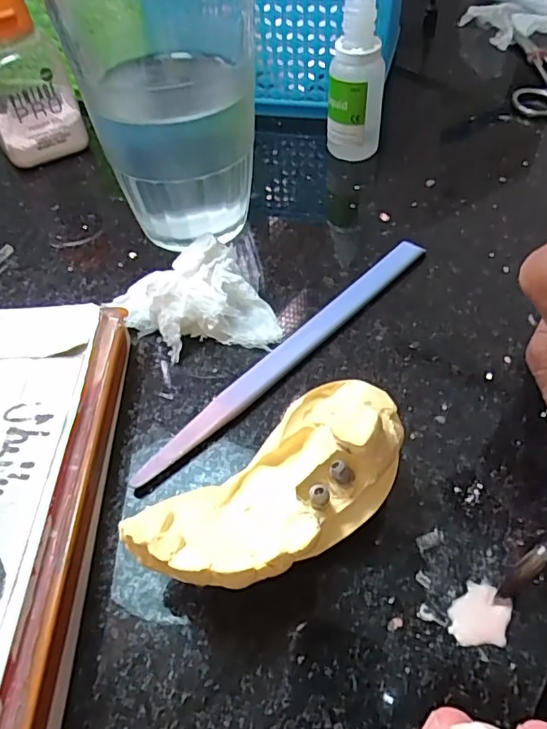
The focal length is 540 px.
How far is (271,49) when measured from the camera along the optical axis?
0.270 m

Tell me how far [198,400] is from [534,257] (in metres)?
0.103

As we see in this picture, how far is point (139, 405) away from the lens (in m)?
0.171

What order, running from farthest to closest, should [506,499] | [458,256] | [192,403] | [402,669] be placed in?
[458,256] → [192,403] → [506,499] → [402,669]

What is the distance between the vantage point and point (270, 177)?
32.3 centimetres

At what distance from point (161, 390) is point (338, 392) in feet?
0.213

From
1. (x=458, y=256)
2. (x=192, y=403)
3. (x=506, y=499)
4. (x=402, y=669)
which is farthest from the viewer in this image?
(x=458, y=256)

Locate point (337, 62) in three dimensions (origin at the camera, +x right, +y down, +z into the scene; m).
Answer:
(0.028, -0.131, 0.233)

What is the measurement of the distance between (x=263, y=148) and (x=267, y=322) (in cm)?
16.6

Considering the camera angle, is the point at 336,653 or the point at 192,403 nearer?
the point at 336,653

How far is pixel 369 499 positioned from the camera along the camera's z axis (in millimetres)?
130

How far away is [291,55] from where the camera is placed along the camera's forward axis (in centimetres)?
27.0

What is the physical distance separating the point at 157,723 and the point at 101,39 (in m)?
0.307

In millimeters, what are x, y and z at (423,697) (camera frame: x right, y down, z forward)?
(32, 72, 116)

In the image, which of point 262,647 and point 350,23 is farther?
point 350,23

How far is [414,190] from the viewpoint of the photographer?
0.241 metres

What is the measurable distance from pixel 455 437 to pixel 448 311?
0.176 ft

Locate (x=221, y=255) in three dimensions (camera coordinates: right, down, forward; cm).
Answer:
(-1.9, -3.9, 19.2)

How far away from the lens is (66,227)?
0.236 metres

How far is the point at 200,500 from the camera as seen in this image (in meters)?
0.131

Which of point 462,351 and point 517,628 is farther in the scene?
point 462,351

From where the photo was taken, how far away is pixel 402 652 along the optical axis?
0.399 feet

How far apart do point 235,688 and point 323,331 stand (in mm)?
109
